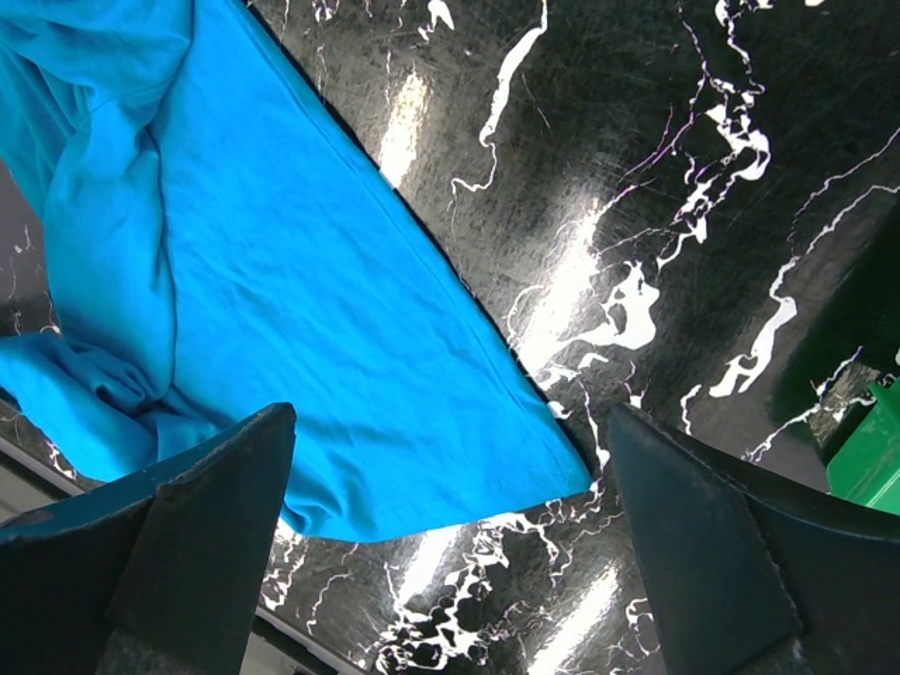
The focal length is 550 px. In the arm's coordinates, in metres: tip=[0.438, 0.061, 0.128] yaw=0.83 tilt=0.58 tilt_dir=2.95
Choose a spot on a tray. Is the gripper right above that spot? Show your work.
Tray: pixel (872, 456)
Where the gripper would land: (537, 293)
Gap right in the image ~ 0.131 m
Gap up in the image ~ -0.039 m
Image right, in the arm's axes = (cos(yaw), sin(yaw)) = (cos(0.83), sin(0.83)) = (0.675, 0.738)
Image up, in the arm's axes = (-sin(yaw), cos(yaw)) = (-0.738, 0.675)
Move = gap right * image right + gap up * image up = 0.131 * (0.675, 0.738) + (-0.039) * (-0.738, 0.675) = (0.117, 0.070) m
New position = tip + move = (0.438, 0.061) + (0.117, 0.070) = (0.555, 0.131) m
Distance to move = sqrt(0.117**2 + 0.070**2) = 0.136 m
Lined up (within 0.02 m)? 0.136 >= 0.02, so no
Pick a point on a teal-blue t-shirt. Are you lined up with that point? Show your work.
Teal-blue t-shirt: pixel (283, 324)
Where the gripper would land: (537, 293)
Gap right in the image ~ -0.144 m
Gap up in the image ~ -0.031 m
Image right, in the arm's axes = (cos(yaw), sin(yaw)) = (cos(0.83), sin(0.83)) = (0.675, 0.738)
Image up, in the arm's axes = (-sin(yaw), cos(yaw)) = (-0.738, 0.675)
Move = gap right * image right + gap up * image up = -0.144 * (0.675, 0.738) + (-0.031) * (-0.738, 0.675) = (-0.074, -0.127) m
New position = tip + move = (0.438, 0.061) + (-0.074, -0.127) = (0.364, -0.066) m
Distance to move = sqrt((-0.074)**2 + (-0.127)**2) = 0.147 m
Lined up (within 0.02 m)? 0.147 >= 0.02, so no
